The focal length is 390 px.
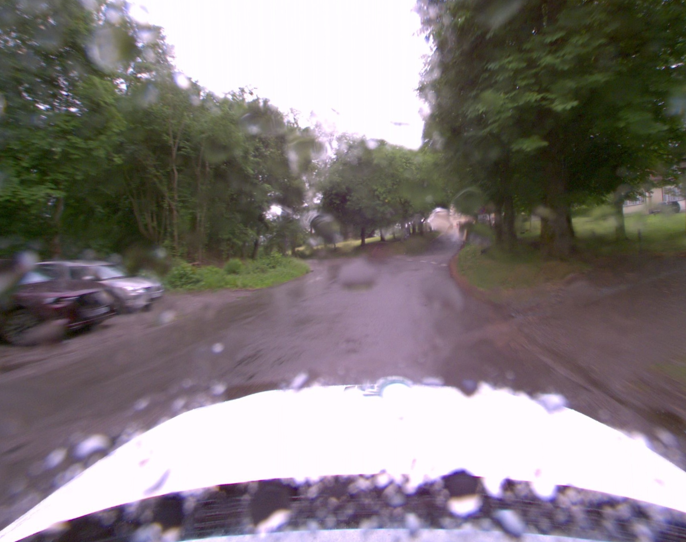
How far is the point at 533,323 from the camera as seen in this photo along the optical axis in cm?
669

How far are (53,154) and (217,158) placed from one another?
9.35m

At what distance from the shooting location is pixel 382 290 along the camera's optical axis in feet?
41.8

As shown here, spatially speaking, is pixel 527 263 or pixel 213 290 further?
pixel 213 290

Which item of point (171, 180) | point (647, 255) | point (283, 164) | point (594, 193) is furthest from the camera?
point (283, 164)

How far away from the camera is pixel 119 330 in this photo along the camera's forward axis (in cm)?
941

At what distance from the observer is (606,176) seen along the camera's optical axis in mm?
23326

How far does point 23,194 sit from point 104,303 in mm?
14037

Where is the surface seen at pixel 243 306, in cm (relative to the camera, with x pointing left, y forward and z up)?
(286, 1169, -99)

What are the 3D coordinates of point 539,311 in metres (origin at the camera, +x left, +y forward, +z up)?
(-3.90, 7.51, -0.78)

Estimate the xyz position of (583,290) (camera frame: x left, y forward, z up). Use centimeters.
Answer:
(-551, 857, -43)

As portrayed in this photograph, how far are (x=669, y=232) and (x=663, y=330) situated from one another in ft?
61.7

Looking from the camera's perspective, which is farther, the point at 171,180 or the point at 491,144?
the point at 171,180

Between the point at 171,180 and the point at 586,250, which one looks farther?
the point at 171,180

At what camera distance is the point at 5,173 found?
1877 cm

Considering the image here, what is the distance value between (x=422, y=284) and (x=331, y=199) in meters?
34.1

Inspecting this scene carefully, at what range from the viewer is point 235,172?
3139 centimetres

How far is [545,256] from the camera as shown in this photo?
10.8 m

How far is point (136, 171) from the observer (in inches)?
1227

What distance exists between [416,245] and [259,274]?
1336 inches

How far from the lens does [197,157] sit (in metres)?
28.3

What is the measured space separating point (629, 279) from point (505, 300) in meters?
2.93

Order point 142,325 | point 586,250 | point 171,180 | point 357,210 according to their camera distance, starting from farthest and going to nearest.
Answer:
point 357,210
point 171,180
point 586,250
point 142,325
